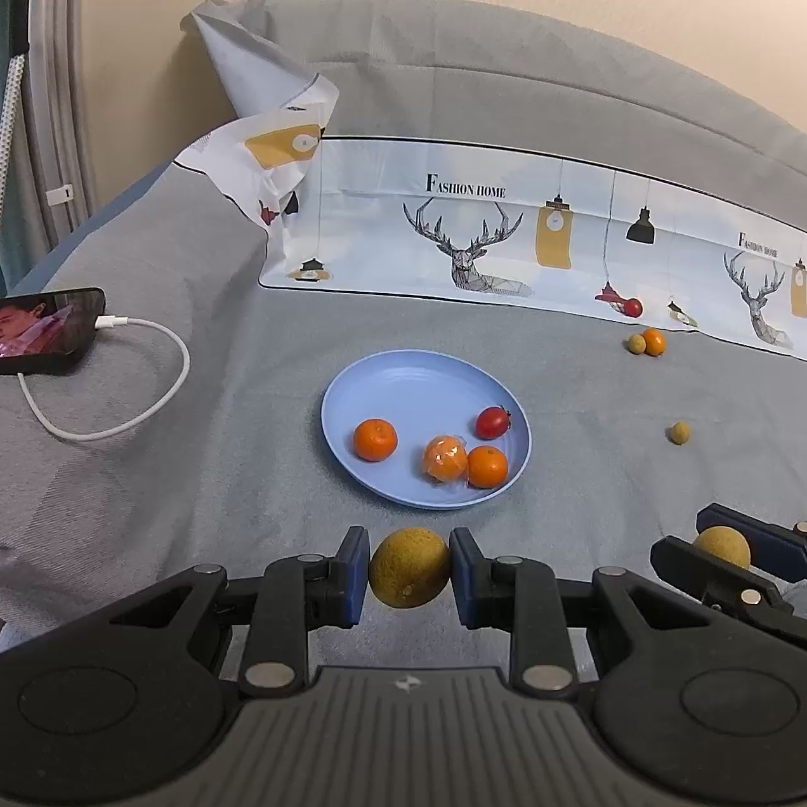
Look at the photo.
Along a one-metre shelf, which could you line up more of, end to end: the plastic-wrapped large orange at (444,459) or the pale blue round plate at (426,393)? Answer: the plastic-wrapped large orange
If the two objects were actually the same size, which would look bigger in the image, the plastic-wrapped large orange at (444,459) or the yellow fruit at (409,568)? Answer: the yellow fruit
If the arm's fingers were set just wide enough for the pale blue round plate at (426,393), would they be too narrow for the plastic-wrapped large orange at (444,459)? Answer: no
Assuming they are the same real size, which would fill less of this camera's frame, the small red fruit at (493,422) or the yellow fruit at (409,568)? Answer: the small red fruit
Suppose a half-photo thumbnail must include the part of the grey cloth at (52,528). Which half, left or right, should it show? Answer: left
